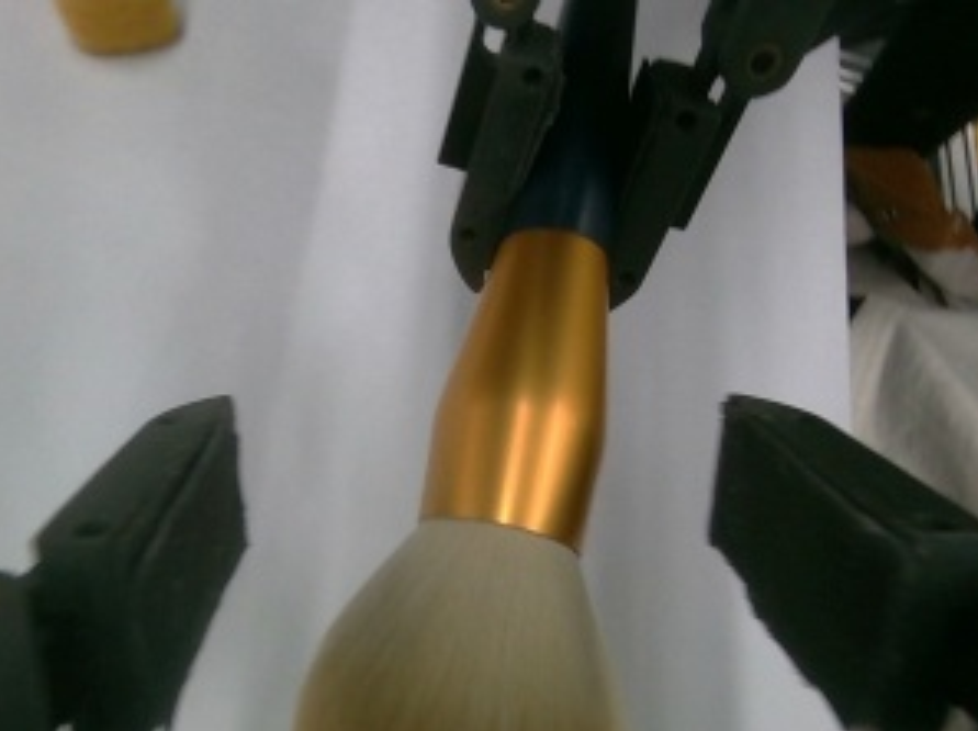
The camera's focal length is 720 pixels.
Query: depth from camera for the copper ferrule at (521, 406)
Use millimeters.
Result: about 95 millimeters
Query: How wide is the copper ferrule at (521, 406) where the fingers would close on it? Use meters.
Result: about 0.021 meters
